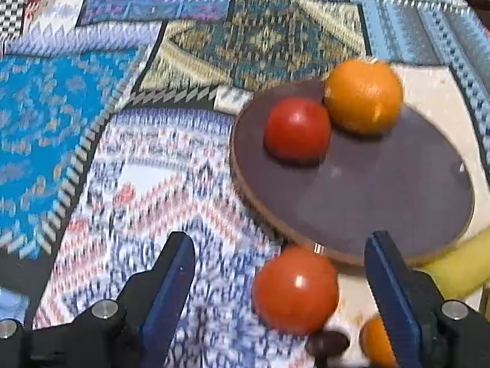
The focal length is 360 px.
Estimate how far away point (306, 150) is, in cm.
25.1
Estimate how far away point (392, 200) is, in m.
0.258
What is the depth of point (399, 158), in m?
0.291
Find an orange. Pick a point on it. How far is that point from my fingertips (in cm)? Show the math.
Where the fingertips would meet: at (281, 241), depth ≈ 13.1 cm
Orange: at (363, 95), depth ≈ 27.8 cm
Forward = object depth - fingertip depth = 27.8 - 13.1 = 14.7 cm
Right of the fingertips ≈ 6.4 cm
Down from the fingertips ≈ -7.5 cm
Total distance = sqrt(forward^2 + right^2 + down^2) = sqrt(14.7^2 + 6.4^2 + (-7.5)^2) = 17.7 cm
